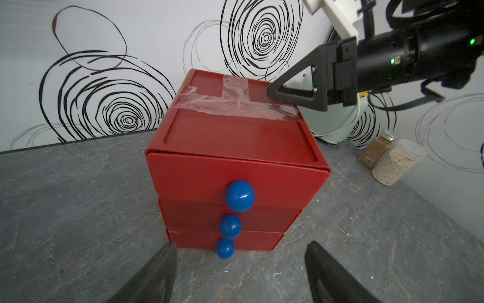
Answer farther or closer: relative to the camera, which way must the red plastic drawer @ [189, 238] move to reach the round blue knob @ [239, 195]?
closer

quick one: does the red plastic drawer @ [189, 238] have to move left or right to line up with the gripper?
right

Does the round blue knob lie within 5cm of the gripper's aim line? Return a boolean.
true

